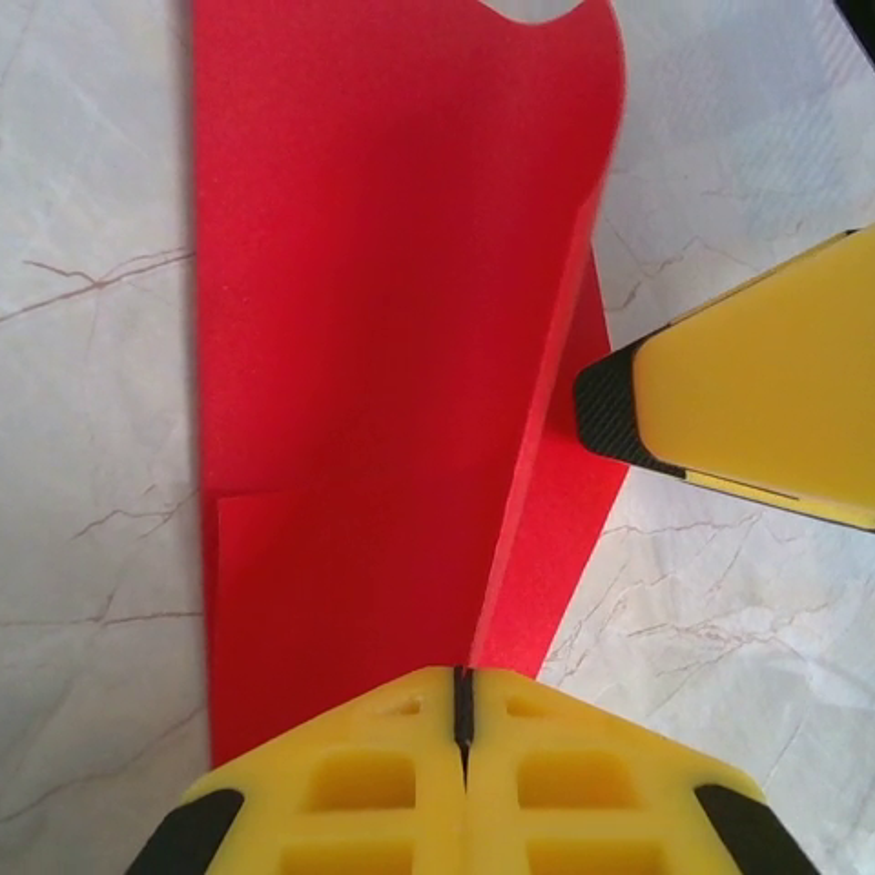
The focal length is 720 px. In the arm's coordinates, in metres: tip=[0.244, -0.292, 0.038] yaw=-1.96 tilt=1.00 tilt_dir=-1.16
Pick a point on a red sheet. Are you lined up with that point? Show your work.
Red sheet: at (403, 154)
Where the gripper would land if lowered straight down: (365, 695)
Gap right in the picture ≈ 0.001 m
Gap up in the picture ≈ 0.087 m
Picture right, in the arm's axes = (cos(yaw), sin(yaw)) = (cos(-1.96), sin(-1.96)) = (-0.379, -0.925)
Picture up, in the arm's axes = (-sin(yaw), cos(yaw)) = (0.925, -0.379)
Move = gap right · picture right + gap up · picture up = 0.001 · (-0.379, -0.925) + 0.087 · (0.925, -0.379) = (0.080, -0.034) m
New position = tip + move = (0.244, -0.292) + (0.080, -0.034) = (0.324, -0.326) m
Distance to move = √(0.080² + (-0.034)²) = 0.087 m
Lined up (within 0.02 m)? 0.087 ≥ 0.02, so no
